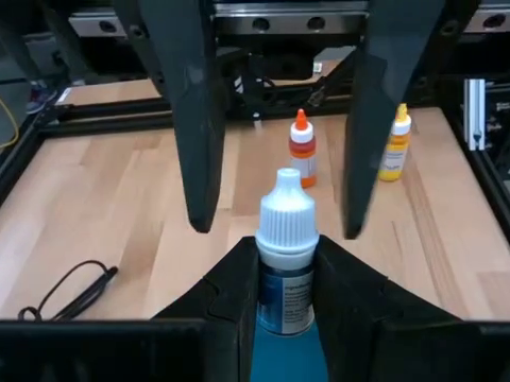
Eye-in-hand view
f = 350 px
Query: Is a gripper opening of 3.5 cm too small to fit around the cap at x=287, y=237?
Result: No
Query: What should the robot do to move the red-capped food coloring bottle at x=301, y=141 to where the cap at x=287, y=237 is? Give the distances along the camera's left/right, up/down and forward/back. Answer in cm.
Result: left: 5.0 / down: 7.7 / back: 33.7
